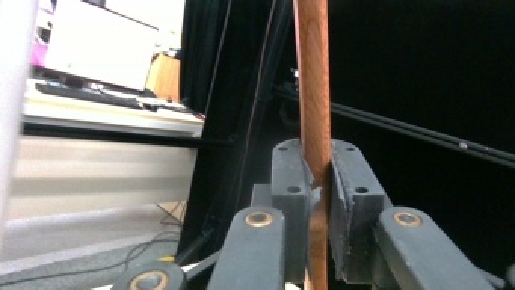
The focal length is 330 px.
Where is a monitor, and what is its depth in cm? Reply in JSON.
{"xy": [94, 44], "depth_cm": 146.9}
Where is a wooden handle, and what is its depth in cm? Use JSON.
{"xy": [316, 109], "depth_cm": 9.3}
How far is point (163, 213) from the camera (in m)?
2.077
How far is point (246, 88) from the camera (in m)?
1.417
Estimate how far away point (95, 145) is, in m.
1.387
